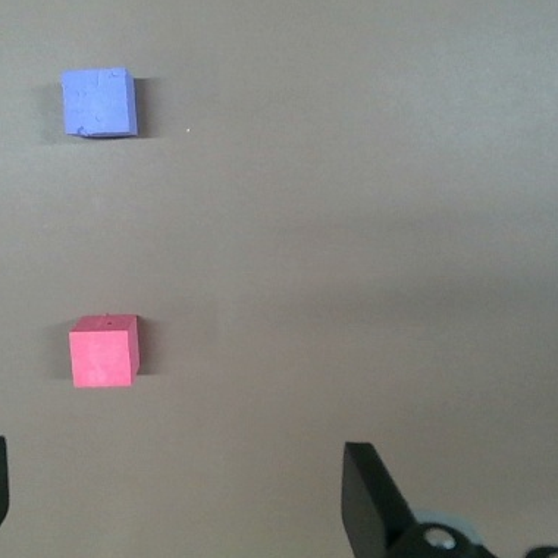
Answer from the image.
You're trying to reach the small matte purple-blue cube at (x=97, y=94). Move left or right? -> Left
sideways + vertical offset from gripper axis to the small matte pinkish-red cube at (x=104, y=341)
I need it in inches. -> 3.8 inches left, then 2.2 inches down
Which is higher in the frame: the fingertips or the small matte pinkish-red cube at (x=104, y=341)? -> The small matte pinkish-red cube at (x=104, y=341)
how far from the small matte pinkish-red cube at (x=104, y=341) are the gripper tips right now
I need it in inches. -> 16.5 inches
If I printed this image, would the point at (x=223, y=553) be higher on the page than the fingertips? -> No
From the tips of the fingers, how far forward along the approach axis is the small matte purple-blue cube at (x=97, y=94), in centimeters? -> 38.3 centimeters
